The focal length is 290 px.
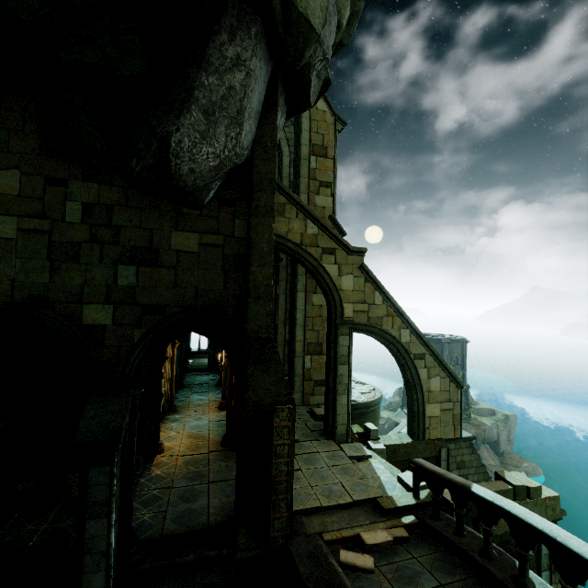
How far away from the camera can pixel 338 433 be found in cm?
1127

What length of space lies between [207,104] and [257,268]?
10.8ft

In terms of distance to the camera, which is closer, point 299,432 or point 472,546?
point 472,546

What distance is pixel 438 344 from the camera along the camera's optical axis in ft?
118

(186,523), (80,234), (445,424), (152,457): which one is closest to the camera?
(80,234)

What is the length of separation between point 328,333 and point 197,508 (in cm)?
697

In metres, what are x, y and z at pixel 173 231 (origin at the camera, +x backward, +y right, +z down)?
(-6.25, -2.57, -1.32)

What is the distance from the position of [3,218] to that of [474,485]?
10.8 m

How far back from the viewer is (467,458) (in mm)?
13008

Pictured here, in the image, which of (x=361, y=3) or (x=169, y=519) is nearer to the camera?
(x=169, y=519)

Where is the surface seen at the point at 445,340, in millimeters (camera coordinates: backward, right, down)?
(-35188, 18089, 5553)

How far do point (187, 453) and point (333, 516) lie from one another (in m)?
5.40

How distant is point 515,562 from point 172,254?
9156 mm

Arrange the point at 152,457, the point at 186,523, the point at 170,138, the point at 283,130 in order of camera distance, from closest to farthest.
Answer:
1. the point at 170,138
2. the point at 186,523
3. the point at 152,457
4. the point at 283,130

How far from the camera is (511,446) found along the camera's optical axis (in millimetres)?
36844

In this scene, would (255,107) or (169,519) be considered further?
(169,519)

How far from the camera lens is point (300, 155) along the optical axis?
1570 centimetres

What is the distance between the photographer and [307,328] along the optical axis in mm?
15578

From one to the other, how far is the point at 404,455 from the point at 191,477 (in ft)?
27.5

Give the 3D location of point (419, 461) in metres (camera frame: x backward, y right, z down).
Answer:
(-7.80, 3.33, 4.45)

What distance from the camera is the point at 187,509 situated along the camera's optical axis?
24.0ft

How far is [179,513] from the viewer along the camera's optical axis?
719 cm

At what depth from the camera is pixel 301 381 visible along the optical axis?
15336 millimetres
